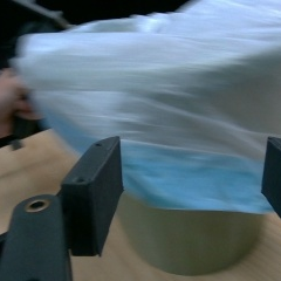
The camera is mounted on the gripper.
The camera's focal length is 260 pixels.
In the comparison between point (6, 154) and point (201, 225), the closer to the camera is point (201, 225).
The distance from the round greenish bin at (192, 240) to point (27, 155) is 38.7 cm.
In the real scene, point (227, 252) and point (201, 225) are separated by 4.8 cm, point to point.
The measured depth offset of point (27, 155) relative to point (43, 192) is 11.0 cm.
